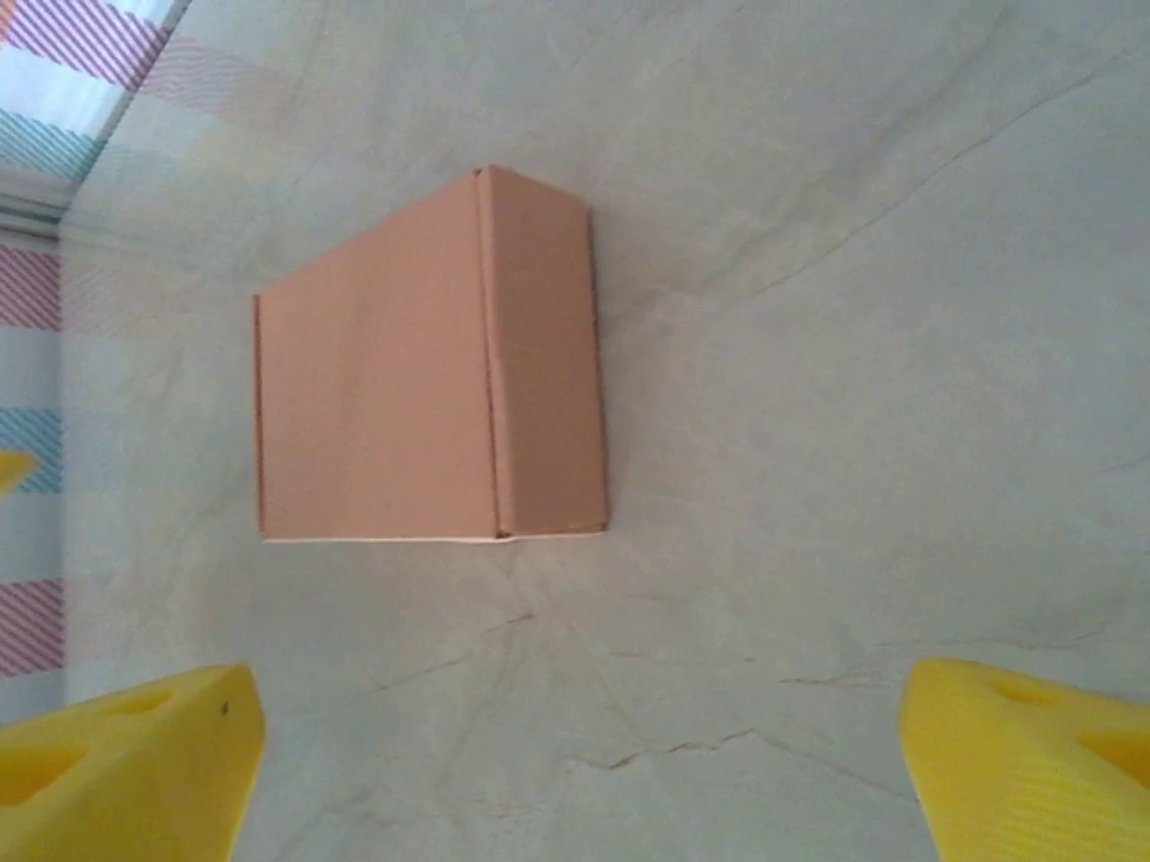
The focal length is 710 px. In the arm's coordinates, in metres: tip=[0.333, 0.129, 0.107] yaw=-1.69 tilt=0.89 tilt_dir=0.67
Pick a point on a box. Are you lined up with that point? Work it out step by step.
Box: at (428, 408)
Going straight down, the gripper lands at: (846, 617)
Offset right in the image ≈ -0.102 m
Offset up in the image ≈ 0.056 m
Image right, in the arm's axes = (cos(yaw), sin(yaw)) = (cos(-1.69), sin(-1.69)) = (-0.119, -0.993)
Image up, in the arm's axes = (-sin(yaw), cos(yaw)) = (0.993, -0.119)
Move = offset right · image right + offset up · image up = -0.102 · (-0.119, -0.993) + 0.056 · (0.993, -0.119) = (0.068, 0.095) m
Target = tip + move = (0.333, 0.129) + (0.068, 0.095) = (0.401, 0.224) m
Distance to move = √(0.068² + 0.095²) = 0.117 m
Lined up (within 0.02 m)? 0.117 ≥ 0.02, so no
